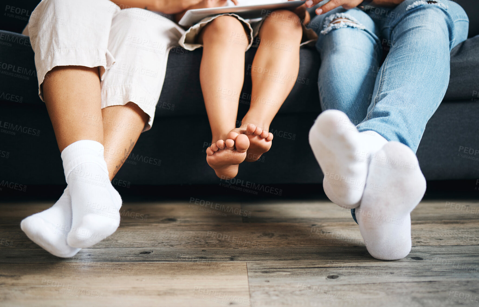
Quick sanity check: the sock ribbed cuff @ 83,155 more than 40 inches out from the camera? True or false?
false

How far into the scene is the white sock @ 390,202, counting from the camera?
26.0 inches

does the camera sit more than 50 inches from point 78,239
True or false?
false

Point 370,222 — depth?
27.1 inches

